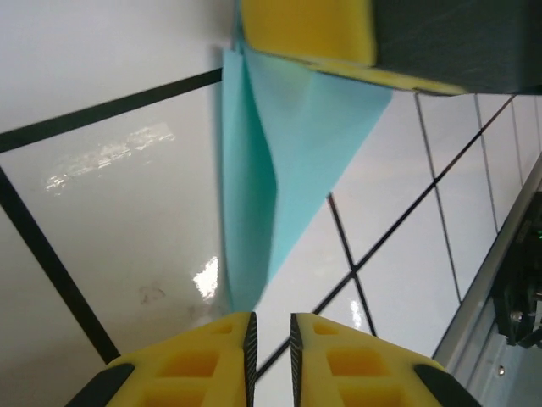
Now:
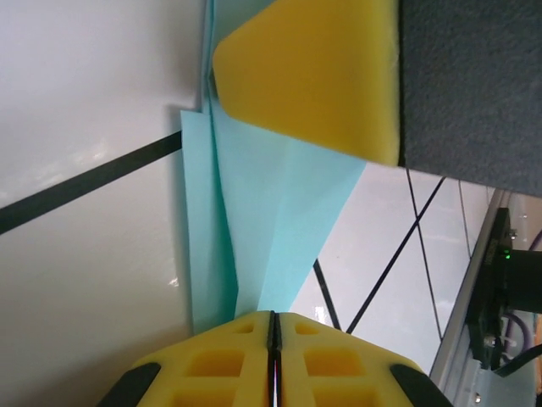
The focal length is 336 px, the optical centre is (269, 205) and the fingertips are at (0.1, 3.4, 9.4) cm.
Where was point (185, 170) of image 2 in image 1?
[223, 97]
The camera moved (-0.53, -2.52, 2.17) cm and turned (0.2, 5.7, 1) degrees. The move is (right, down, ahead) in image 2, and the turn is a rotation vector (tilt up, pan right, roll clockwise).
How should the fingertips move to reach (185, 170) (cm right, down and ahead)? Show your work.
Match in image 1: (223, 97)
Lens distortion: small
Without the rotation = (223, 97) rotated by (-0.2, -5.7, -1) degrees = (187, 97)
Shift in y = 97 - 170 = -73 px
Pixels from centre = 97 - 205 = -108 px
Depth = (focal length * move down - pixels from centre * move ahead) / shift = (336 * (-2.52) - (-108) * 2.17) / (-73) = (-846.72 - (-234.36)) / (-73) = -612.36 / (-73) = 8.4 cm
Right of the camera = (x - centre x) * depth / focal length = (185 - 269) * 8.4 / 336 = -2.1 cm
Down from the camera = (y - centre y) * depth / focal length = (170 - 205) * 8.4 / 336 = -0.9 cm
Offset = (right, down, depth) - fingertips = (-2.1, -0.9, 8.4) - (0.1, 3.4, 9.4) = (-2.2, -4.3, -1.0) cm
Between the fingers? no
